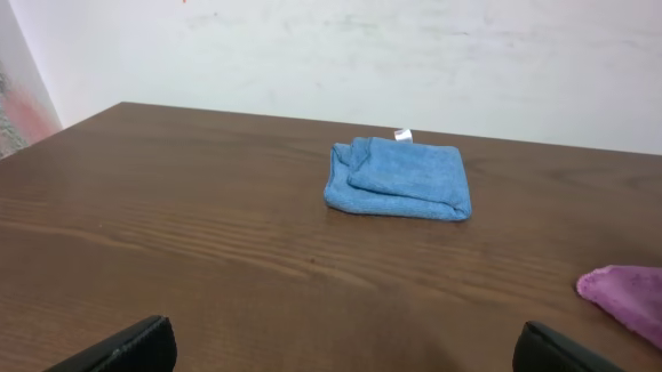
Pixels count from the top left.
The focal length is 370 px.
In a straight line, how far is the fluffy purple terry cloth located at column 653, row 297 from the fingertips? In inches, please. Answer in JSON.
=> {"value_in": 13.2}
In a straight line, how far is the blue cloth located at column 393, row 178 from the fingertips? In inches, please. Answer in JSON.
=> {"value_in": 13.1}
